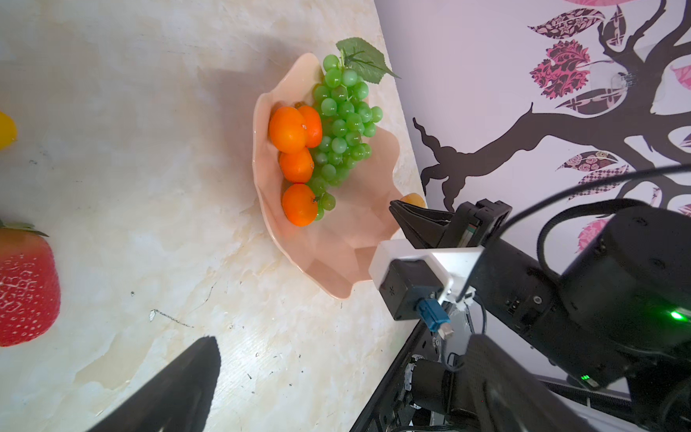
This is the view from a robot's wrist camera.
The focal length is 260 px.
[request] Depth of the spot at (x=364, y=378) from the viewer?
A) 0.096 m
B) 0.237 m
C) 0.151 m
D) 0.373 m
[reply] D)
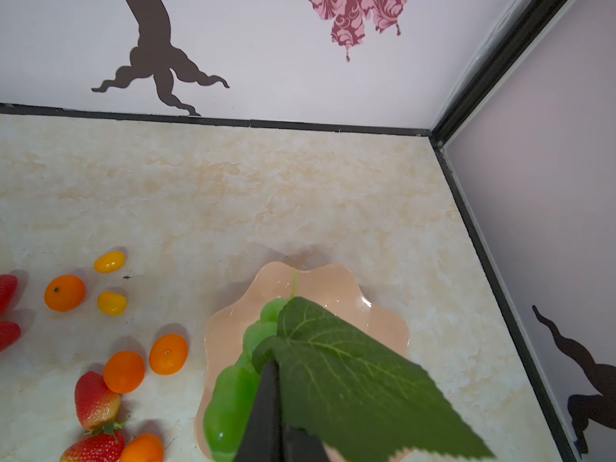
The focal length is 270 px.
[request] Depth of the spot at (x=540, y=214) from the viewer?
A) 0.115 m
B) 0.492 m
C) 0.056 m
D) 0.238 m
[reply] B)
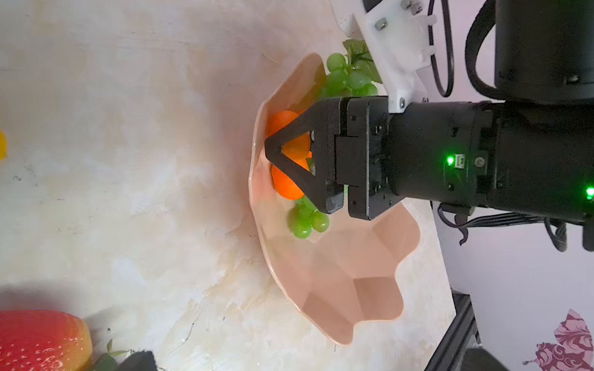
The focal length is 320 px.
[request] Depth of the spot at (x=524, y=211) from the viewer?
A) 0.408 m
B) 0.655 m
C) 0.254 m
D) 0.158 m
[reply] D)
